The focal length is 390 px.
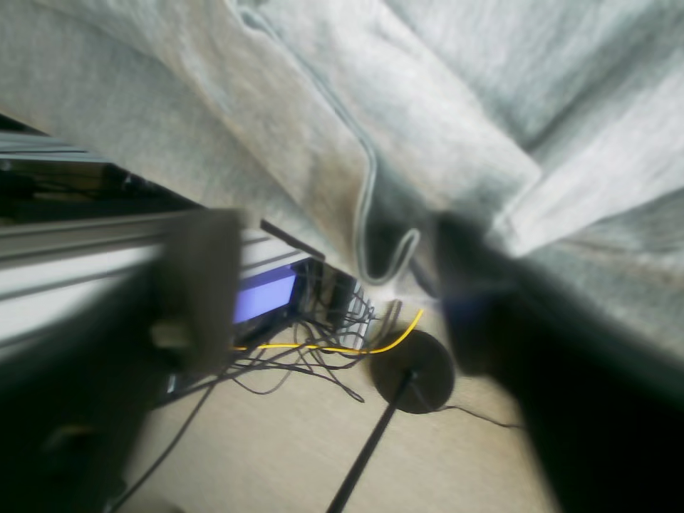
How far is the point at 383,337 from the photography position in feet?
3.10

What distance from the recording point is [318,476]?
1150mm

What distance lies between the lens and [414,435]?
103.1cm

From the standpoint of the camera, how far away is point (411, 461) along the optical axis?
104.0cm

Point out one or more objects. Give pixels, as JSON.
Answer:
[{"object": "yellow wire", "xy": [335, 349]}]

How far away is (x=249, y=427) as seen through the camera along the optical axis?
1.22m

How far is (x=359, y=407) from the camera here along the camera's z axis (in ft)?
3.54

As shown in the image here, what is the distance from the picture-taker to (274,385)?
3.817 feet
